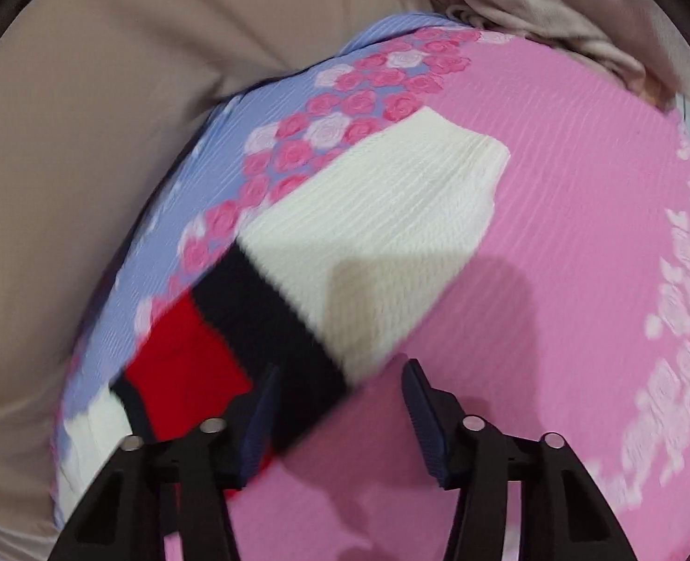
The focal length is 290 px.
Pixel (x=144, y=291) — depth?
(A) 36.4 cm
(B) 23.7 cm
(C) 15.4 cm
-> (B)
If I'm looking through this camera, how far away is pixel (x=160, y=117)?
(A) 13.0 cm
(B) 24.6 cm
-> (B)
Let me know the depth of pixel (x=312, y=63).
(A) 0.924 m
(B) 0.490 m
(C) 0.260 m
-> (C)
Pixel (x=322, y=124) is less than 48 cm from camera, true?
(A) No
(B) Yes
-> (B)
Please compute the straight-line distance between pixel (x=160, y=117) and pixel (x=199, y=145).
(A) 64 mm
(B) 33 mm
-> (A)
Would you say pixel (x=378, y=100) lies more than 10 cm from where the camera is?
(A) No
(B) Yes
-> (B)
